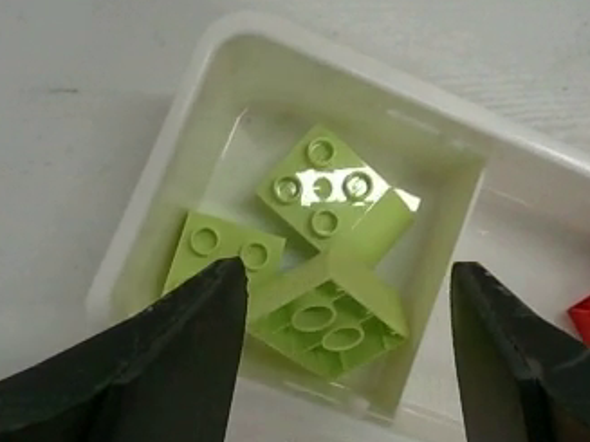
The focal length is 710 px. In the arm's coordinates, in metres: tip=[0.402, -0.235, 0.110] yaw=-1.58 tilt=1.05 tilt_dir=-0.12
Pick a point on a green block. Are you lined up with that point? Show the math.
Green block: at (334, 199)
Where the gripper would land if lowered vertically: (332, 282)
Offset right in the picture ≈ 0.004 m
Offset up in the picture ≈ 0.027 m
Picture right, in the arm's axes = (cos(yaw), sin(yaw)) = (cos(-1.58), sin(-1.58)) = (-0.009, -1.000)
Picture up, in the arm's axes = (-sin(yaw), cos(yaw)) = (1.000, -0.009)
Move = offset right · picture right + offset up · picture up = 0.004 · (-0.009, -1.000) + 0.027 · (1.000, -0.009) = (0.027, -0.004) m
New position = tip + move = (0.402, -0.235) + (0.027, -0.004) = (0.429, -0.239) m
Length of the move = √(0.027² + (-0.004)²) = 0.027 m
Lined up (within 0.02 m)? 0.027 ≥ 0.02, so no
